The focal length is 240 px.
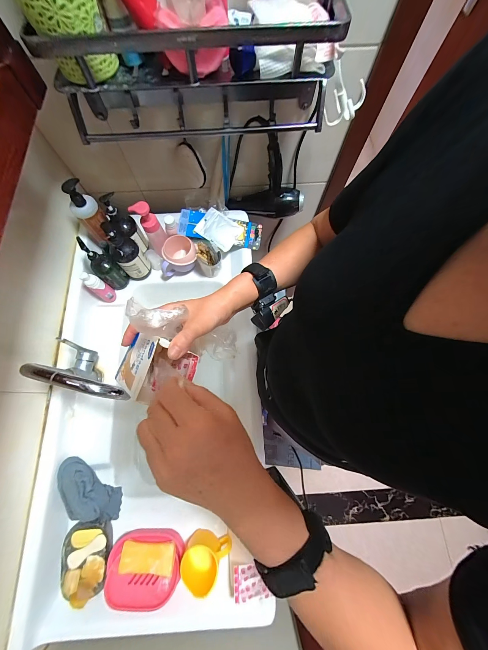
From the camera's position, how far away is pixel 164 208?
0.79 m

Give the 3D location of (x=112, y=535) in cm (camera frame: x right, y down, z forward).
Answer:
(-29.7, 47.6, 52.4)

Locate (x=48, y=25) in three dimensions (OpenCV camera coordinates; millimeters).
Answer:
(-265, -404, 324)

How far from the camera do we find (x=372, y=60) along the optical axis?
505 mm

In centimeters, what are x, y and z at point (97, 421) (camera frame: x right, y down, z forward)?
(-37.9, 25.0, 60.2)

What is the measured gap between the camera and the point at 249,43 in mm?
359

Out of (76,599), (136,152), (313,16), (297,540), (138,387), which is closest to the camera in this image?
(297,540)

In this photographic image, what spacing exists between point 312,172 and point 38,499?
1.11m

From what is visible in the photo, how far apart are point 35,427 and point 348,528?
1389 mm

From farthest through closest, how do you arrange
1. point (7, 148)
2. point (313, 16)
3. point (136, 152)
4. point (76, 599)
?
point (136, 152) → point (76, 599) → point (313, 16) → point (7, 148)

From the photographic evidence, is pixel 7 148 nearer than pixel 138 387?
No

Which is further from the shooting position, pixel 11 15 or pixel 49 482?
pixel 49 482

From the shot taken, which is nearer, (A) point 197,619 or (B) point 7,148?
(B) point 7,148

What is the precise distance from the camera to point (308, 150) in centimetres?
65.5

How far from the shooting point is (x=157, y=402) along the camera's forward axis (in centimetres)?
21.9

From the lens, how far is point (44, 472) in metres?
0.53

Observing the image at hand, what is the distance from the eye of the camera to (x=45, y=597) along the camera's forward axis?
468 mm

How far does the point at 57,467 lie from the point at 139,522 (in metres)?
0.23

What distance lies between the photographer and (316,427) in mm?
371

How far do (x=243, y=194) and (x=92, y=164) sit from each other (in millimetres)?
450

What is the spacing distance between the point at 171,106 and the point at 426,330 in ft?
2.24

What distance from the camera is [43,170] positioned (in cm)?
59.1

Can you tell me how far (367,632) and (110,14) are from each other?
0.79m
